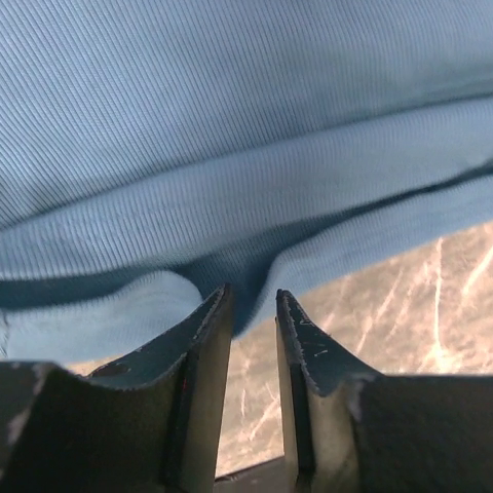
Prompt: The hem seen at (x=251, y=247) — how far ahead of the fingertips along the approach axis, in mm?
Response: ~26 millimeters

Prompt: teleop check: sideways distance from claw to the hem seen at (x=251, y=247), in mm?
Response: Left by 2 millimeters

